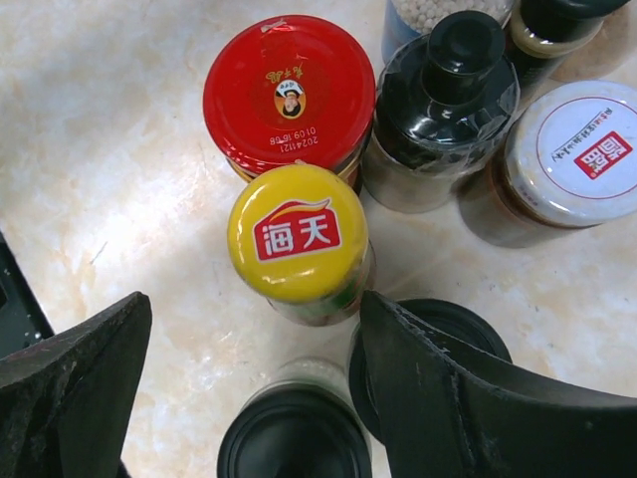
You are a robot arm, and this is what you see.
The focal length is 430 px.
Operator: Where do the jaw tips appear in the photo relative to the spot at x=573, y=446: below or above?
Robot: above
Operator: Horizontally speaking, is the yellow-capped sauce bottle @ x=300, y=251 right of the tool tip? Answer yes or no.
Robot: yes
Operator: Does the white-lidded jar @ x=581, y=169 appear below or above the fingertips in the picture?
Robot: above
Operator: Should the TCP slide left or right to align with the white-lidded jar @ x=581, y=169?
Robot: right
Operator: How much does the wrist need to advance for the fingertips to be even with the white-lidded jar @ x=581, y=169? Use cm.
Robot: 5.5 cm
